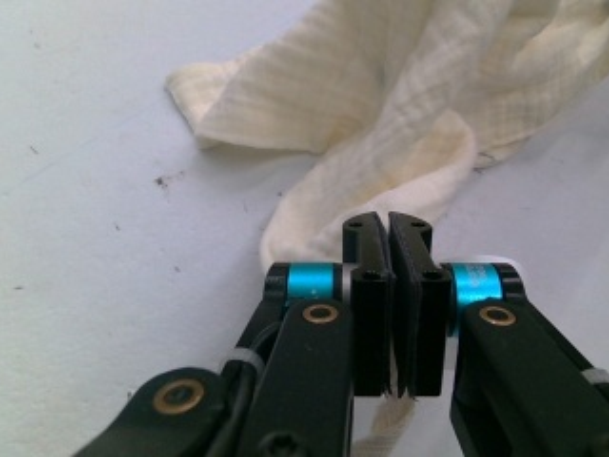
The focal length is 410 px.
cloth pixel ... (387,105)
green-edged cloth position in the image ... no green-edged cloth in view
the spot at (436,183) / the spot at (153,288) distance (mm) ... 119
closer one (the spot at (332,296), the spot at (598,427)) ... spot at (598,427)
